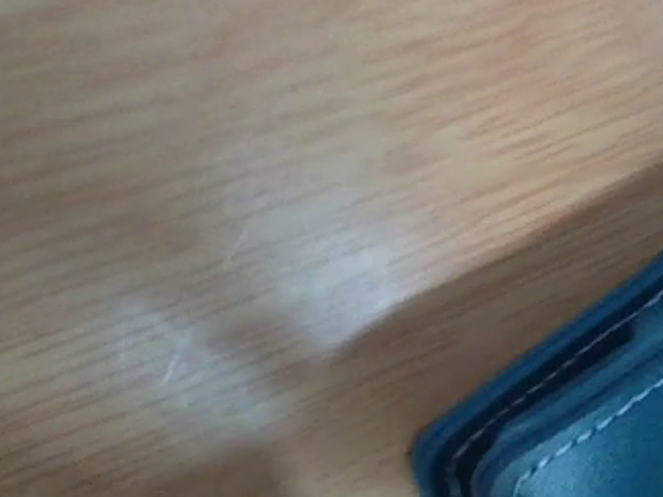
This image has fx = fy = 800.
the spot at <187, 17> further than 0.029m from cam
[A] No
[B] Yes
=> B
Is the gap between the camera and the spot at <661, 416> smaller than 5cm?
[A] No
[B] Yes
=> A
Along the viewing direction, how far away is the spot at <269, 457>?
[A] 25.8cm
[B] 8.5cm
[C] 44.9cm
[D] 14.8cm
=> B
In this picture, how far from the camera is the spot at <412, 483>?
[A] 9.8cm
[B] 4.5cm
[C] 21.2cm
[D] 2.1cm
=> A
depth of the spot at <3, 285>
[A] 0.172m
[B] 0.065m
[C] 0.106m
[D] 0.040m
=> B
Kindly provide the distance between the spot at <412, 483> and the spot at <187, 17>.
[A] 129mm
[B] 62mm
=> B
